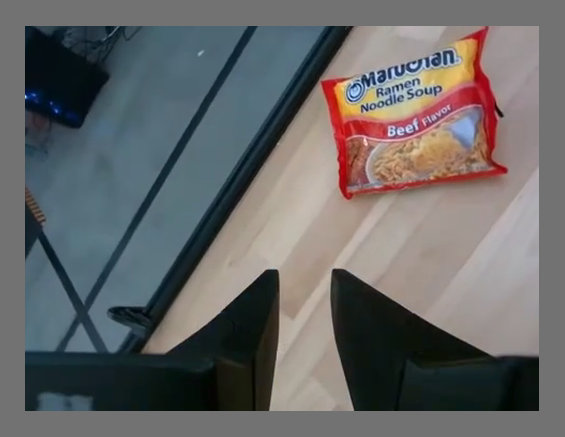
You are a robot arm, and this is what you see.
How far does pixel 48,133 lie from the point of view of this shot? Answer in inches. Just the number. 111.2
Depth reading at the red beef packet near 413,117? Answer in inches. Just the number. 11.8
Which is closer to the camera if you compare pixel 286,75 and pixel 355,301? pixel 355,301
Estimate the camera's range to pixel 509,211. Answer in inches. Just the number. 11.3
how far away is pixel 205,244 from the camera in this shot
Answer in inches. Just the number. 17.1
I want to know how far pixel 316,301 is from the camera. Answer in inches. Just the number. 13.8
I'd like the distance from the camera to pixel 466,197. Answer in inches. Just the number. 12.0
